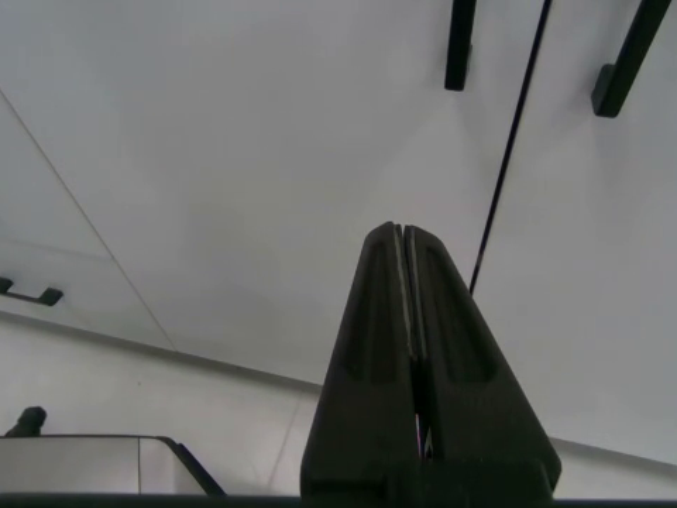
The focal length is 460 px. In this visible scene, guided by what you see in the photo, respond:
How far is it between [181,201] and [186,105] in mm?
109

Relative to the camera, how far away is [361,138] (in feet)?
0.985

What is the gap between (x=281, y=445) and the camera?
0.696m

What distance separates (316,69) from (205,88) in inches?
3.08

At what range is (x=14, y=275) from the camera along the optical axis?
639mm

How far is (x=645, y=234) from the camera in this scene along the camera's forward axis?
304mm

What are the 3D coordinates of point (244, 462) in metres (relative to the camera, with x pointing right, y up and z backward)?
(-0.137, -0.308, -0.687)

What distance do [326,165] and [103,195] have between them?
0.225 meters

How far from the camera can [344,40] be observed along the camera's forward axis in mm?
249

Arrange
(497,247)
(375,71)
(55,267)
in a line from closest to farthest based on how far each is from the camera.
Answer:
(375,71)
(497,247)
(55,267)

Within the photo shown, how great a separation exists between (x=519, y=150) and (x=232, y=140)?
19.5 cm

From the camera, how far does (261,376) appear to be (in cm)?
76.4

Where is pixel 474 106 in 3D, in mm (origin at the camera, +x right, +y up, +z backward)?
(79, 85, -262)

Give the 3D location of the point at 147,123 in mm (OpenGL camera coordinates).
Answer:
(-136, 93, -337)

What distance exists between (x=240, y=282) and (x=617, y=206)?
358 millimetres

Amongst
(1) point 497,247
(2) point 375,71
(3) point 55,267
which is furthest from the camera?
(3) point 55,267

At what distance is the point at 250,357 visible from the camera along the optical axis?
665mm

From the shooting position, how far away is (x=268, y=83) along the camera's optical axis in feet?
0.932

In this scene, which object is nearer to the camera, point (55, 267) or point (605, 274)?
point (605, 274)

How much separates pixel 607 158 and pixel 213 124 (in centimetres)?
25.5

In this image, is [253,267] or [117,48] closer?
[117,48]

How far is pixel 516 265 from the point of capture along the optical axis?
364 millimetres

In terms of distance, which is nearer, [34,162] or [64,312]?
[34,162]
